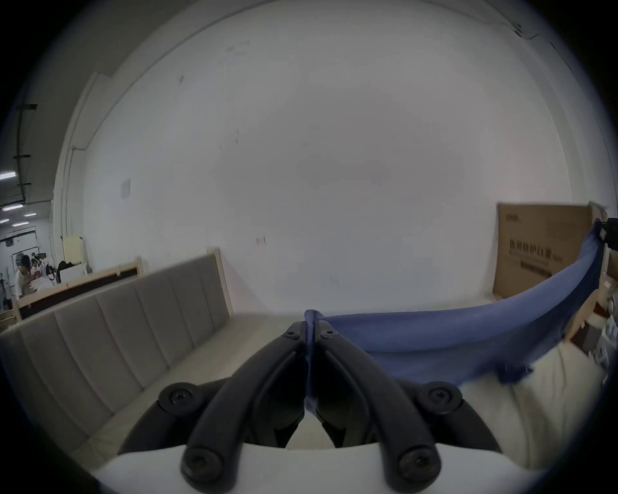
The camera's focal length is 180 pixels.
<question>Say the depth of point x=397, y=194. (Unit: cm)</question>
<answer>72.8cm.</answer>
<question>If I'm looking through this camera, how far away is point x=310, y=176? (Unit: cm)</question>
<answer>78.4cm.</answer>
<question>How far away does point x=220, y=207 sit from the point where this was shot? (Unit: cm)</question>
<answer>88.0cm.</answer>
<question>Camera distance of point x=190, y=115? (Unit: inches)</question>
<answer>32.4in.</answer>
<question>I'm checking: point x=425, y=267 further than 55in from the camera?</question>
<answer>No.</answer>
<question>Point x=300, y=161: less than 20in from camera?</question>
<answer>No.</answer>
